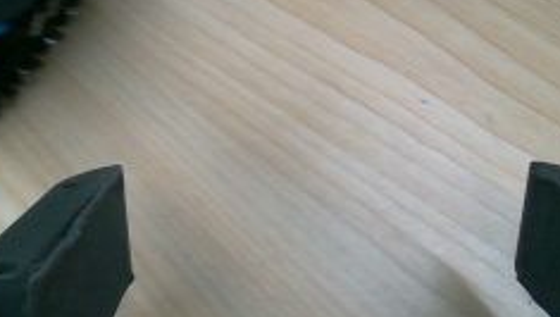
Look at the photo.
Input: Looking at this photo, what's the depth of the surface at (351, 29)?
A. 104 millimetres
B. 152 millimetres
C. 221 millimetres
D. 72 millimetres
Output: B
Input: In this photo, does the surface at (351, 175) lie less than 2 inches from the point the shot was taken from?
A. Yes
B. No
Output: B
